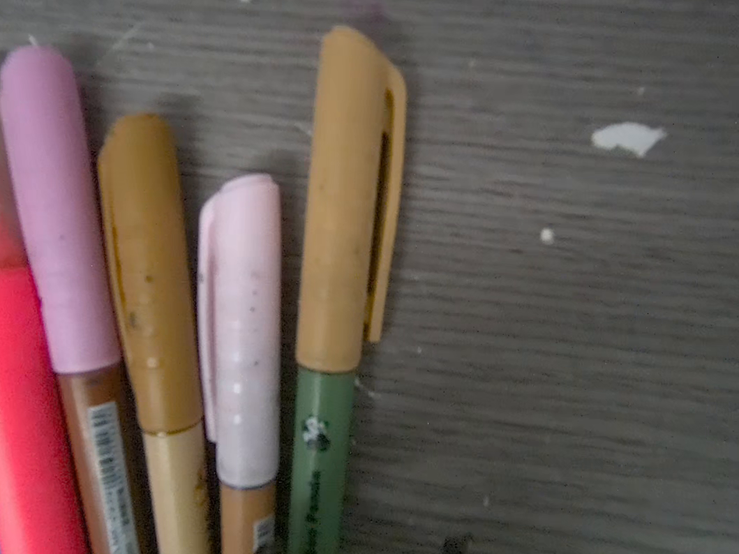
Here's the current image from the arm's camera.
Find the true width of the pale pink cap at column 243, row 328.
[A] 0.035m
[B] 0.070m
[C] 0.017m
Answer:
C
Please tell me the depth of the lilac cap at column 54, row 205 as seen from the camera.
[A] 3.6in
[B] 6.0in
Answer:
A
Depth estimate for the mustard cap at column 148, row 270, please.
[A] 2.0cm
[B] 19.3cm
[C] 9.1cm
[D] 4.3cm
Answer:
C
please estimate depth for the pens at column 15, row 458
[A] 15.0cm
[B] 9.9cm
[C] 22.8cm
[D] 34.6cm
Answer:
B
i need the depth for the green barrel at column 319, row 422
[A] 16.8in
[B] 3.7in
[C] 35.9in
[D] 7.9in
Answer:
B
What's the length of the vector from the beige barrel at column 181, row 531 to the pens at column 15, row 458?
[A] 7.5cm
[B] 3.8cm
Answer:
B
